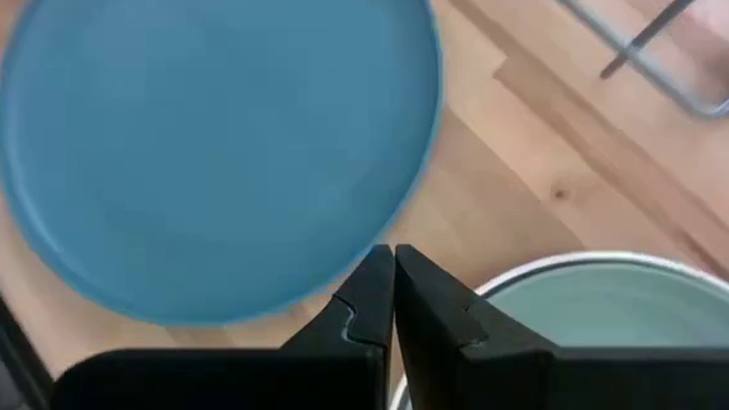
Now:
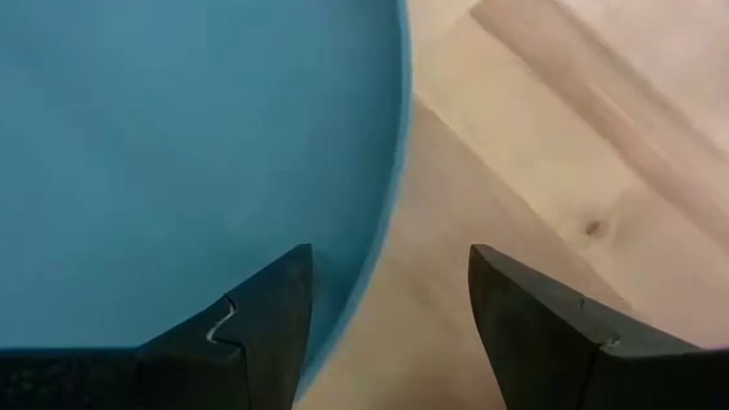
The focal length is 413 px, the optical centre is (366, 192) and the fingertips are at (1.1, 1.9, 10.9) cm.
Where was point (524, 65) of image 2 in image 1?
[522, 102]
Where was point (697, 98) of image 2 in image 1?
[634, 126]
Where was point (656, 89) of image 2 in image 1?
[606, 120]
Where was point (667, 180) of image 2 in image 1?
[609, 171]
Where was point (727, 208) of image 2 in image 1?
[650, 189]
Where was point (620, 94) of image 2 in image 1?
[582, 121]
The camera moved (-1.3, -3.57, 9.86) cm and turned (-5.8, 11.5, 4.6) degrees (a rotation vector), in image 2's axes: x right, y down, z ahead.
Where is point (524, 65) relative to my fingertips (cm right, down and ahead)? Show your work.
Match in image 1: (522, 102)
Lens distortion: small
Without the rotation = (522, 102) rotated by (5.8, -11.5, -4.6) degrees = (427, 54)
Disparity in x = 427 - 524 = -97 px
Pixels from centre = 427 - 366 = 61 px
Depth = (focal length × move right - pixels from centre × move ahead) / disparity = (413 × (-1.3) - 61 × 9.86) / (-97) = (-536.9 - 601.46) / (-97) = -1138.36 / (-97) = 11.7 cm
Right of the camera = (x - centre x) × depth / focal length = (524 - 366) × 11.7 / 413 = 4.5 cm
Down from the camera = (y - centre y) × depth / focal length = (65 - 192) × 11.7 / 413 = -3.6 cm
Offset = (right, down, depth) - fingertips = (4.5, -3.6, 11.7) - (1.1, 1.9, 10.9) = (3.4, -5.5, 0.8) cm
Would closing now pinch that exact spot? no
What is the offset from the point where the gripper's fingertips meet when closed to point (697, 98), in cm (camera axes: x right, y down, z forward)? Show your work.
Match in image 1: (634, 126)
Lens distortion: small
Without the rotation = (634, 126) rotated by (5.8, -11.5, -4.6) degrees = (526, 74)
Disparity in x = 526 - 697 = -171 px
Pixels from centre = 526 - 366 = 160 px
Depth = (focal length × move right - pixels from centre × move ahead) / disparity = (413 × (-1.3) - 160 × 9.86) / (-171) = (-536.9 - 1577.6) / (-171) = -2114.5 / (-171) = 12.4 cm
Right of the camera ≈ 10.1 cm
Down from the camera ≈ -2.9 cm
Offset = (right, down, depth) - fingertips = (10.1, -2.9, 12.4) - (1.1, 1.9, 10.9) = (9.0, -4.8, 1.5) cm
Would closing now pinch that exact spot? no
